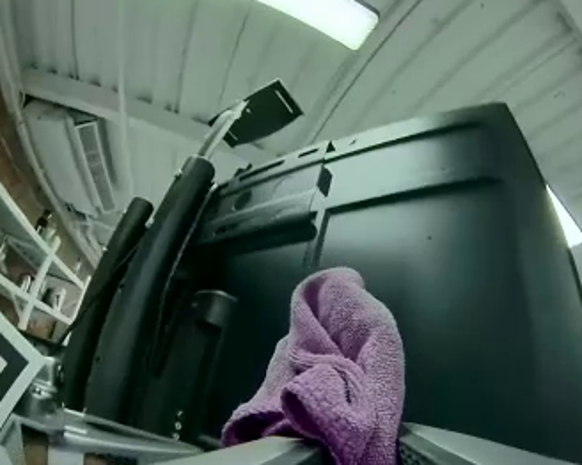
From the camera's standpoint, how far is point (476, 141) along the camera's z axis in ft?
1.00

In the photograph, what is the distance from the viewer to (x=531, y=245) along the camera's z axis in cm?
18.3

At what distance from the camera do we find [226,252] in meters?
0.33

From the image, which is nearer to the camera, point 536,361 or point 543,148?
point 536,361

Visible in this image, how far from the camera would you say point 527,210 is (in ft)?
0.68

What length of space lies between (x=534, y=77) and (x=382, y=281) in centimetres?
177.9

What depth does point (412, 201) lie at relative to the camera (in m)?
0.30

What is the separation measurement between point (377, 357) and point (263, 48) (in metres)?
1.86

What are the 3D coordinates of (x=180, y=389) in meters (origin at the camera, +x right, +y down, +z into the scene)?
(-0.156, 0.196, 0.318)

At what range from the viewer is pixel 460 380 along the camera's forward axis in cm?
15.4

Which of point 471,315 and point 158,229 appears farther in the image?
point 158,229

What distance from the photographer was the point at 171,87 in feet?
6.22

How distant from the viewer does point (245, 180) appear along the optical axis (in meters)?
0.38

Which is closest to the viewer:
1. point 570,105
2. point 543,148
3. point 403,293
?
point 403,293

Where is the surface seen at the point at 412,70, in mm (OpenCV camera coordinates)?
(632, -967, 1363)

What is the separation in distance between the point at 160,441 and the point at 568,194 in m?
2.75

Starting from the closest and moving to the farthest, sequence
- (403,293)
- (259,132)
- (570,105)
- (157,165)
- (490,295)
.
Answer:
(490,295), (403,293), (259,132), (570,105), (157,165)

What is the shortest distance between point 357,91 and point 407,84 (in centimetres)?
30.5

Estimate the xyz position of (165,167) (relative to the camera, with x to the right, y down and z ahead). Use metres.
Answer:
(-1.211, -0.637, 2.642)

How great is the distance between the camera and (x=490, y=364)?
14.6 centimetres

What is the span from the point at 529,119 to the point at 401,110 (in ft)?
2.77

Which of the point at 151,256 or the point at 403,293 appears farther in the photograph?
the point at 151,256

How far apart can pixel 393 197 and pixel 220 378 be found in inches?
12.34
